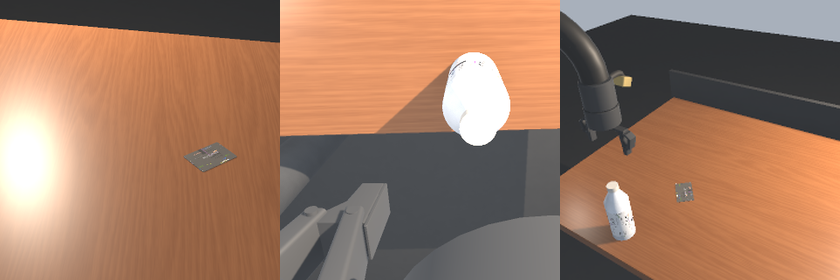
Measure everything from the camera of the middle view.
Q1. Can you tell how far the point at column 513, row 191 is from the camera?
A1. Around 152.9 cm.

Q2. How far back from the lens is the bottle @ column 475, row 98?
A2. Around 26.6 cm.

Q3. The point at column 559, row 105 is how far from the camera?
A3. Around 40.7 cm.

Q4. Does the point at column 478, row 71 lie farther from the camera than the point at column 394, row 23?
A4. No.

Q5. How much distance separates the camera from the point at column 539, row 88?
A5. Around 40.2 cm.

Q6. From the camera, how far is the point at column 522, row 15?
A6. Around 37.0 cm.

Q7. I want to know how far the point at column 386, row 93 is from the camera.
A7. Around 43.5 cm.

